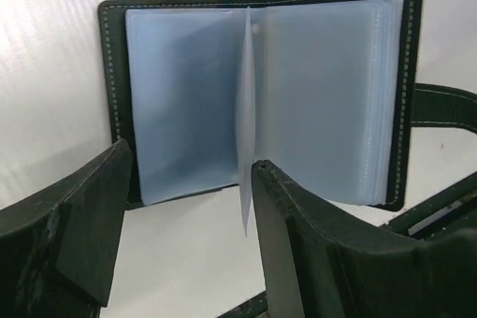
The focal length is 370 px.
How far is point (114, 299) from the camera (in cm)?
20.5
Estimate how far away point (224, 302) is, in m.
0.230
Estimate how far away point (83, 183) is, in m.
0.108
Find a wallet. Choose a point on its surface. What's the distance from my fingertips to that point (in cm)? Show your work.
Where the fingertips would meet: at (190, 168), depth ≈ 14.9 cm
Wallet: at (298, 80), depth ≈ 17.8 cm
Forward = object depth − fingertip depth = 17.8 − 14.9 = 2.9 cm
Right of the fingertips ≈ 5.1 cm
Down from the fingertips ≈ -3.9 cm
Straight-line distance = √(forward² + right² + down²) = √(2.9² + 5.1² + (-3.9)²) = 7.0 cm
